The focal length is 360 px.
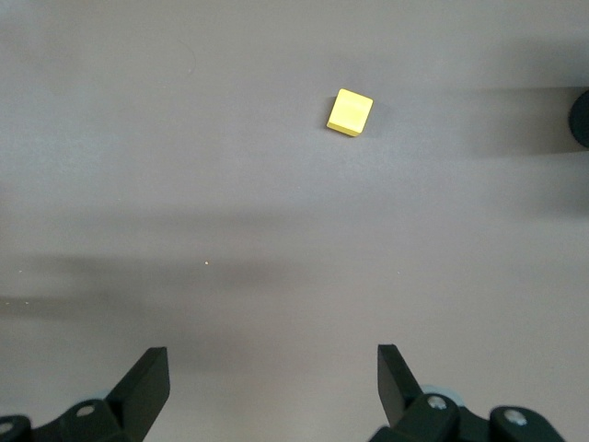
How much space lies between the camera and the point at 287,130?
55.9 cm

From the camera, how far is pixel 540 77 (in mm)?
542

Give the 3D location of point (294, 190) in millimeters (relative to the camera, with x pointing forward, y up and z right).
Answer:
(570, 51, -5)

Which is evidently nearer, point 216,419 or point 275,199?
point 275,199

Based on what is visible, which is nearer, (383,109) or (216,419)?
(383,109)

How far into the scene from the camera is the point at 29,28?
1.798ft

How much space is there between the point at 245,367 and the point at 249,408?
0.249ft

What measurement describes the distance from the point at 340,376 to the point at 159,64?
0.586 m

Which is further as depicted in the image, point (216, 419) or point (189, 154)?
point (216, 419)

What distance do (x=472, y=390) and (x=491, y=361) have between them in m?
0.061

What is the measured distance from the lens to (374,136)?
0.558 m

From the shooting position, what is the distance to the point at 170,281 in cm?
59.2

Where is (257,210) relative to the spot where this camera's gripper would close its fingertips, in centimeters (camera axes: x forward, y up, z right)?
(41.1, 7.9, -5.3)

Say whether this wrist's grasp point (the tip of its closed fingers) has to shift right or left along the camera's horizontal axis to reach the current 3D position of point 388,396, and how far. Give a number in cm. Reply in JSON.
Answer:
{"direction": "right", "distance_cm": 4.6}

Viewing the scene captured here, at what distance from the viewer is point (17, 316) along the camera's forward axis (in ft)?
1.984

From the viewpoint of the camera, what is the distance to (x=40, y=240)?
588 mm

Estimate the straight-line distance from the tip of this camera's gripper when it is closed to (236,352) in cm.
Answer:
47.8

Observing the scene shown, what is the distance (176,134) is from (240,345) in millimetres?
363

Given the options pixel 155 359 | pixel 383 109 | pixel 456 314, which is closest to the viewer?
pixel 155 359

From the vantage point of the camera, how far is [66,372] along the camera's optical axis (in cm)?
61.6

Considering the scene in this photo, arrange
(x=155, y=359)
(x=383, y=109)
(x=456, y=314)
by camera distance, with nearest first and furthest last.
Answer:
1. (x=155, y=359)
2. (x=383, y=109)
3. (x=456, y=314)

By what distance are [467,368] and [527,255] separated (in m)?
0.214

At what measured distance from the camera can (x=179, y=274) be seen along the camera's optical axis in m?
0.591

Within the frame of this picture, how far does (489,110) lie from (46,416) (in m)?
0.909

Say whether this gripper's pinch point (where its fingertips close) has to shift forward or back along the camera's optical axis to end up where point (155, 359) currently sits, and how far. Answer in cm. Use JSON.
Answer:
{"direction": "back", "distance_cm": 2.1}

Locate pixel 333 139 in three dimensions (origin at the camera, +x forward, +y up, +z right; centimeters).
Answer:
(55.9, 13.0, 5.8)

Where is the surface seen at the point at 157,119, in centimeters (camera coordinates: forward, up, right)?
(56.1, 16.3, -22.0)
